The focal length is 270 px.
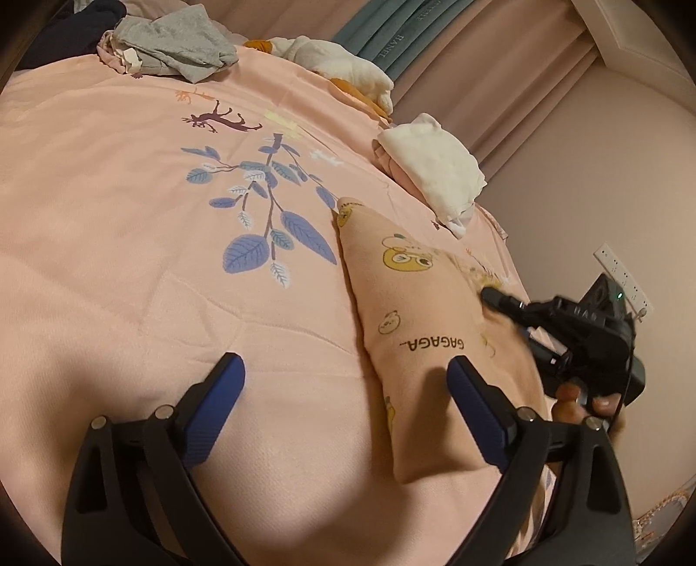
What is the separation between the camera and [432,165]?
527 mm

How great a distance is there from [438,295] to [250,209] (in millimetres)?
138

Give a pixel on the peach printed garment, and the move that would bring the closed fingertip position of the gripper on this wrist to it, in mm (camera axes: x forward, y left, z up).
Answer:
(417, 304), offset (19, -39, 23)

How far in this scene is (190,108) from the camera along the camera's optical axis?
0.754 feet

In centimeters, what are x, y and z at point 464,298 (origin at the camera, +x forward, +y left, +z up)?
(16.5, -7.6, -0.9)

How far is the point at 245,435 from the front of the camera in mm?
79

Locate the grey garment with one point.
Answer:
(173,39)

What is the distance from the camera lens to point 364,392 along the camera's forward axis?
0.127 metres

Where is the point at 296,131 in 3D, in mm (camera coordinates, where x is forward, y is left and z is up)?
(375, 85, 247)

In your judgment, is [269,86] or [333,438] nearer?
[333,438]

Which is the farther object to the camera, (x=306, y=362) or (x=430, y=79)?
(x=430, y=79)

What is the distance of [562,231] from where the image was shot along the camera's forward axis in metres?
1.032

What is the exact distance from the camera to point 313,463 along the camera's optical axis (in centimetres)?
8.6

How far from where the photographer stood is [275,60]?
42.1cm

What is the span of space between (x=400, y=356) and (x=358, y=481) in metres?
0.066

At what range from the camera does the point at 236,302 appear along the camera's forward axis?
114 mm

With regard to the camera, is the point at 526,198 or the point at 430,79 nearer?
the point at 430,79

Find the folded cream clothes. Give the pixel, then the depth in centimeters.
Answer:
(435,165), 52.9 centimeters

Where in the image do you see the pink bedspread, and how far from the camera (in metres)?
(130,217), 0.100 metres

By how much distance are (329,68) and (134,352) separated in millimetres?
803

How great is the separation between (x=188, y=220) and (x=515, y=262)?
1502mm
